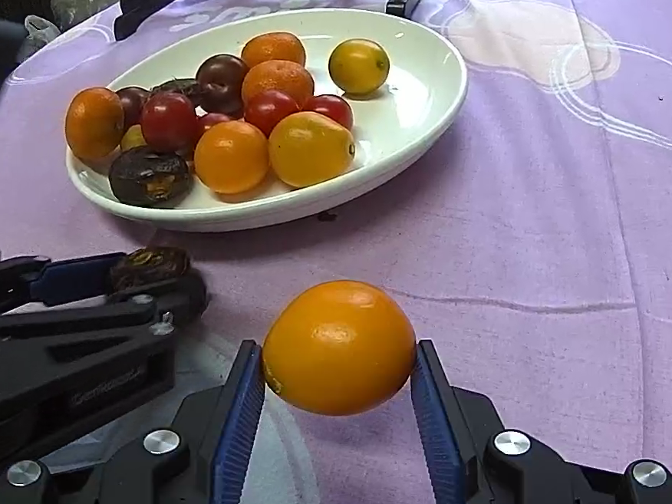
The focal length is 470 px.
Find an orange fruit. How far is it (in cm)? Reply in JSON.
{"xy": [337, 350], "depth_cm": 10.7}
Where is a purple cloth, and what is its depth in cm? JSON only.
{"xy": [644, 242], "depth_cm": 19.6}
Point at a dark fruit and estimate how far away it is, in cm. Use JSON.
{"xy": [146, 177], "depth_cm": 22.2}
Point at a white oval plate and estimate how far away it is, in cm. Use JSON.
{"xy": [397, 125], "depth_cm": 27.3}
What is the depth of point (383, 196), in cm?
24.3
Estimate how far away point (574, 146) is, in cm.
25.0
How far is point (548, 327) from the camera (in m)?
0.177
